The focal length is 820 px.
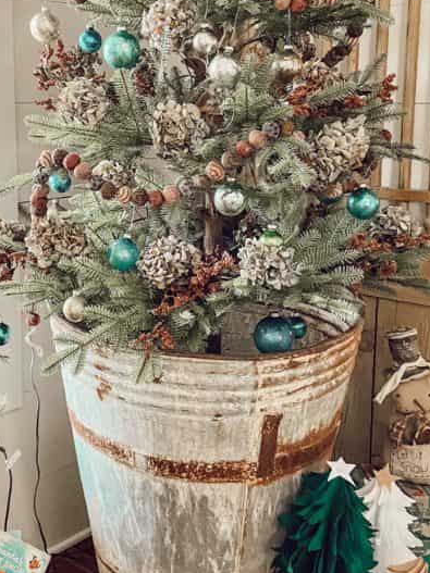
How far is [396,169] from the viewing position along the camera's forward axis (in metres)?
2.34

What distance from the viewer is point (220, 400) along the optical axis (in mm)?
1506

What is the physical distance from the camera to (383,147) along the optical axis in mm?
1753

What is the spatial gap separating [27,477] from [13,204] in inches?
29.3

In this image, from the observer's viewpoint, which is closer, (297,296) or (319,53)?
(297,296)

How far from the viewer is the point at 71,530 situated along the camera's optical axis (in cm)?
238

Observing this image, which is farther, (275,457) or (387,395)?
(387,395)

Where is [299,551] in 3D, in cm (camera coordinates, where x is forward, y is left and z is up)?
(162, -16, -51)

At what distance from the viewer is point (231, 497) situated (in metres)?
1.59

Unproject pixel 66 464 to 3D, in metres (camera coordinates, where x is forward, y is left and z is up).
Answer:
(2.33, 0.42, -0.51)

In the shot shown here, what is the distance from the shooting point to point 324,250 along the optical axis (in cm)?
154

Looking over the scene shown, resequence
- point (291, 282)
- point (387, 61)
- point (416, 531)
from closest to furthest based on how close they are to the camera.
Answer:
1. point (291, 282)
2. point (416, 531)
3. point (387, 61)

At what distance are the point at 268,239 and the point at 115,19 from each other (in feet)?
1.98

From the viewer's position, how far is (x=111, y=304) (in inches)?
60.2

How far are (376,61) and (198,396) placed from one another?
2.65ft

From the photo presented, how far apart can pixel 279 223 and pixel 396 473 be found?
0.87 m

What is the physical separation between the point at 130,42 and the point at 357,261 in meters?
0.65

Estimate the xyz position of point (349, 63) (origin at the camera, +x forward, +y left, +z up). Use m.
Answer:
(2.41, -0.40, 0.66)

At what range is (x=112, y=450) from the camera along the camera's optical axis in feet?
5.35

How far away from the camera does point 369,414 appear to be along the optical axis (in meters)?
2.43

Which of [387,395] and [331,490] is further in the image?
[387,395]

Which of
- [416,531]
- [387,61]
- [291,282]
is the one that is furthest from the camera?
[387,61]

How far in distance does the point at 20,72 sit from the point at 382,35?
1008mm
